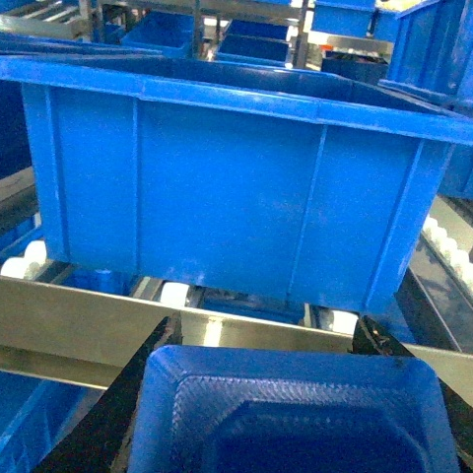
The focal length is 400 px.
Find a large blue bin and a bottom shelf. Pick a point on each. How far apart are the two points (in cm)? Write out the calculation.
Large blue bin: at (244, 186), depth ~ 29.8 cm
Bottom shelf: at (7, 314), depth ~ 29.7 cm
Gap across the image ~ 20.2 cm
Depth gap = 29.8 - 29.7 = 0.1 cm
Straight-line distance = sqrt(gap across the image**2 + depth gap**2) = sqrt(20.2**2 + 0.1**2) = 20.2 cm
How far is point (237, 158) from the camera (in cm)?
28.8
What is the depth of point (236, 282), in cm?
33.2
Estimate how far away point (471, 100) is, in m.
0.659
